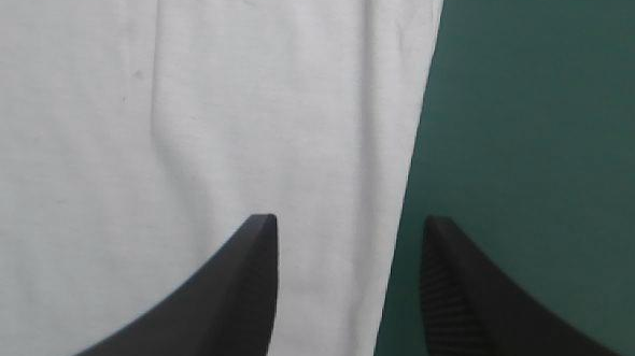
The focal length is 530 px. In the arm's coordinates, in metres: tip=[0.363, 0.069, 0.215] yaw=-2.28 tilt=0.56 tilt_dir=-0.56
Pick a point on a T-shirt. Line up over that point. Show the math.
T-shirt: at (216, 42)
Spot straight below the gripper: (368, 235)
Offset right in the picture ~ -0.079 m
Offset up in the picture ~ 0.095 m
Picture right, in the arm's axes = (cos(yaw), sin(yaw)) = (cos(-2.28), sin(-2.28)) = (-0.651, -0.759)
Picture up, in the arm's axes = (-sin(yaw), cos(yaw)) = (0.759, -0.651)
Move = offset right * picture right + offset up * picture up = -0.079 * (-0.651, -0.759) + 0.095 * (0.759, -0.651) = (0.124, -0.002) m
Goal = tip + move = (0.363, 0.069) + (0.124, -0.002) = (0.487, 0.067) m
Distance to move = sqrt(0.124**2 + (-0.002)**2) = 0.124 m
Lined up before moving (within 0.02 m)? 0.124 >= 0.02, so no
